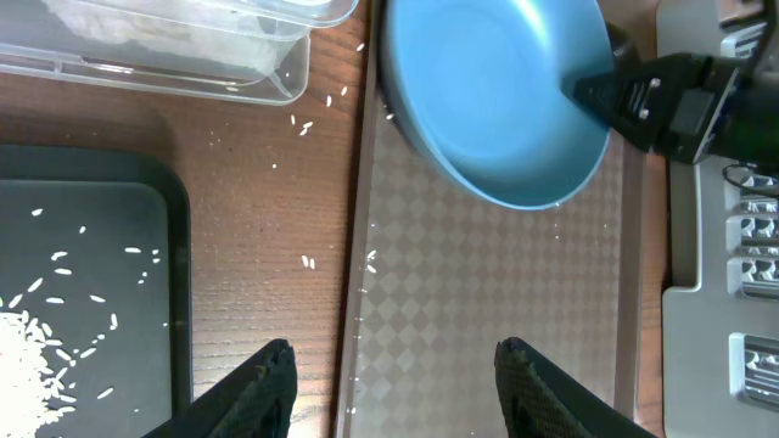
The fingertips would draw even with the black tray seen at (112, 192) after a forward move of 11.1 cm.
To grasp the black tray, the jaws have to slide left.
